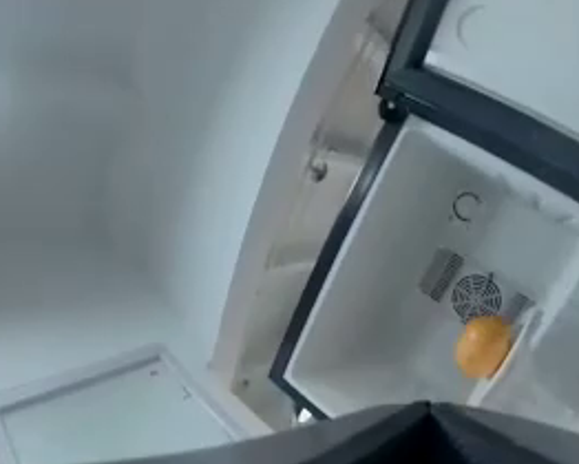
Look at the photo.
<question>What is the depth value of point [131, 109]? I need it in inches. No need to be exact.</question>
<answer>87</answer>
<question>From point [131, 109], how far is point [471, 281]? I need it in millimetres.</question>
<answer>2348</answer>
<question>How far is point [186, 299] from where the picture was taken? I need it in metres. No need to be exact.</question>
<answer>1.96</answer>
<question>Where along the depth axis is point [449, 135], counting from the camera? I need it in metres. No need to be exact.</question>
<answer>0.28</answer>
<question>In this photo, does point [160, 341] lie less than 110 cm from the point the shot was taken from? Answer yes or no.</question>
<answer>no</answer>
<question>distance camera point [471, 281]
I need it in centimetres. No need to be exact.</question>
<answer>44</answer>
